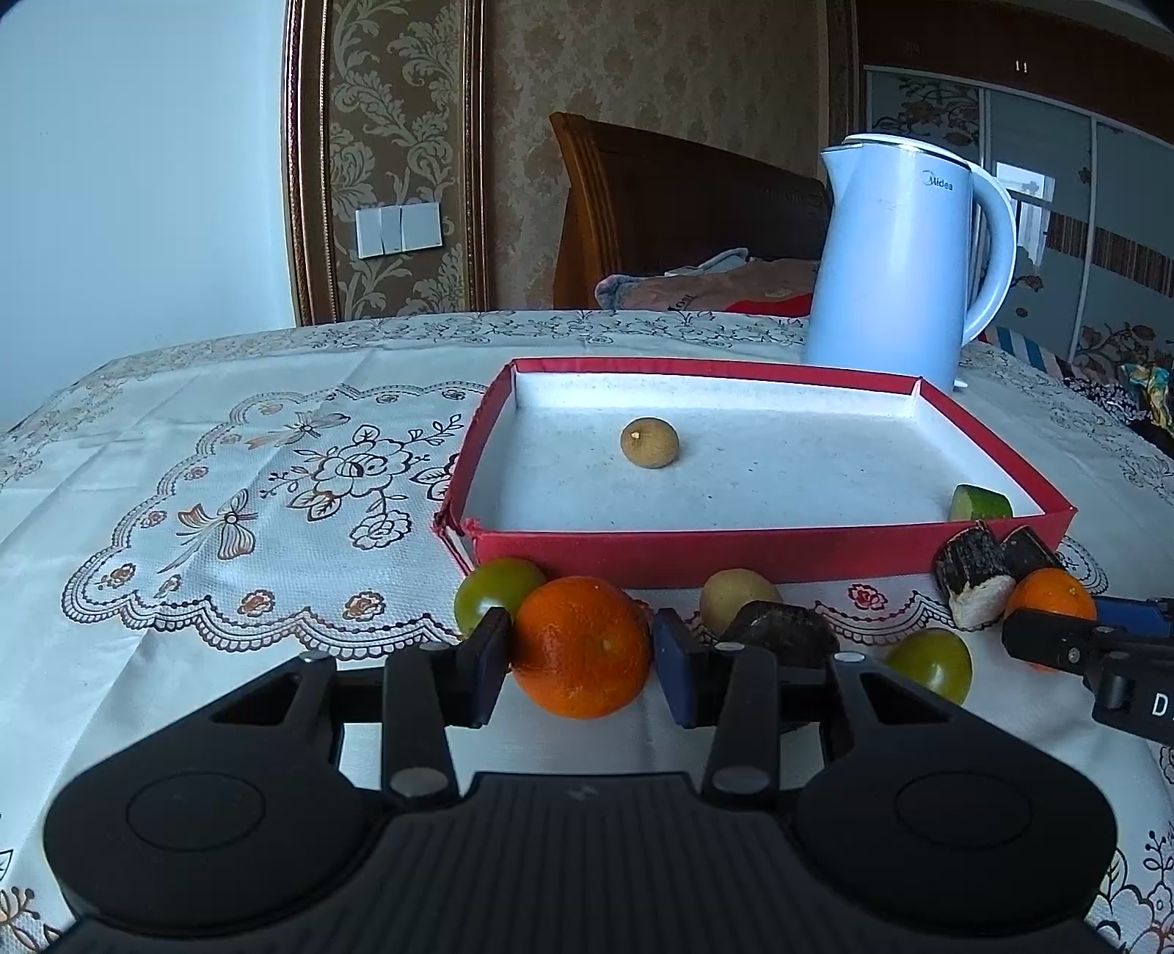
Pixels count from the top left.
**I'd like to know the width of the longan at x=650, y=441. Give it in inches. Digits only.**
1.3

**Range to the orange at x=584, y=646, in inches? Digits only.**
5.5

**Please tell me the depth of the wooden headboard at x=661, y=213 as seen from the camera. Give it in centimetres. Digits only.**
131.3

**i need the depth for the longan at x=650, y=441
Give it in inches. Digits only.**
11.6

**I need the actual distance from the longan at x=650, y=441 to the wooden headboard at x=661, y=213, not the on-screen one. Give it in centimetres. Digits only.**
124.6

